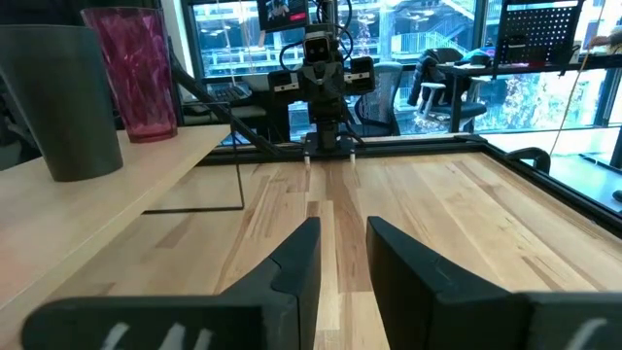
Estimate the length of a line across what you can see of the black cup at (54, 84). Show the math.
Real size ~ 12.8 cm
Edges: (43, 26), (74, 180)
Size in pixels = sqrt((74 - 43)**2 + (180 - 26)**2) = 157 px
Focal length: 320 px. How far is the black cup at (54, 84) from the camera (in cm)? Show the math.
Distance = focal length * real size / size in pixels = 320 * 12.8 / 157 = 26.1 cm
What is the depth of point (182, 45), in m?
3.346
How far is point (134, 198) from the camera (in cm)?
24.2
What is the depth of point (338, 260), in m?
0.397
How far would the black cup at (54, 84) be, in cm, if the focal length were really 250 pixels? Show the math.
Distance = focal length * real size / size in pixels = 250 * 12.8 / 157 = 20.4 cm
